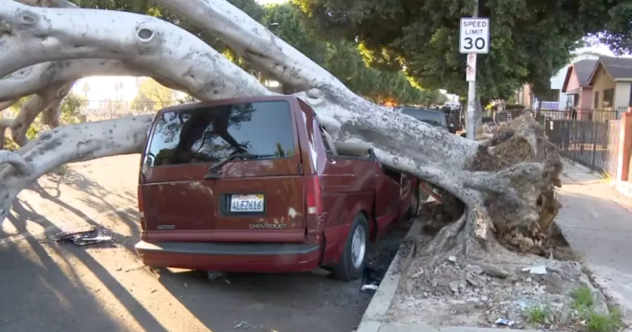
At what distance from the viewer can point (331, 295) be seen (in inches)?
248

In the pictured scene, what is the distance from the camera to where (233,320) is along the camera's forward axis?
5531 millimetres

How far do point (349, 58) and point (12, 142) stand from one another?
31405 millimetres

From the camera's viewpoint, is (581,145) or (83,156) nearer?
(83,156)

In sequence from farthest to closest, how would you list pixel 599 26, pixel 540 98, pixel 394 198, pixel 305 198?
pixel 540 98, pixel 599 26, pixel 394 198, pixel 305 198

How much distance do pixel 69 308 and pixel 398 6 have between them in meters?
10.9

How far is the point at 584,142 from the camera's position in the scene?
56.4ft

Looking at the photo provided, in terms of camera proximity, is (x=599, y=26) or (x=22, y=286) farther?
(x=599, y=26)

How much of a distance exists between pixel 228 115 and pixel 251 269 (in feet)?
4.86

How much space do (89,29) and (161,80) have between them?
1.55 metres

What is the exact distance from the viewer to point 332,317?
570 centimetres

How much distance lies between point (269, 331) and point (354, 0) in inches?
438

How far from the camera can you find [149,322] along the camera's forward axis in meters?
5.45

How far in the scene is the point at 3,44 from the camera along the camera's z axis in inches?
226

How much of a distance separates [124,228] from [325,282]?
4.10m

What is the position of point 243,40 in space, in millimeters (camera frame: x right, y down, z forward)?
(-887, -1540, 7590)

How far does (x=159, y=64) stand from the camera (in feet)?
21.9

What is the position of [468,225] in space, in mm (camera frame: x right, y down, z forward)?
(1792, 694, 7285)

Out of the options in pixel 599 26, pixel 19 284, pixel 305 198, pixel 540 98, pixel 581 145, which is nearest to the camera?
pixel 305 198

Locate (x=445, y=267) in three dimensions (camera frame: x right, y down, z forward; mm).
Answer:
(1324, 1031, 6324)

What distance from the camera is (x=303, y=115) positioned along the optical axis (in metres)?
5.79

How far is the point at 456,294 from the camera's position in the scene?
586 cm

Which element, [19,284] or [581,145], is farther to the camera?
[581,145]
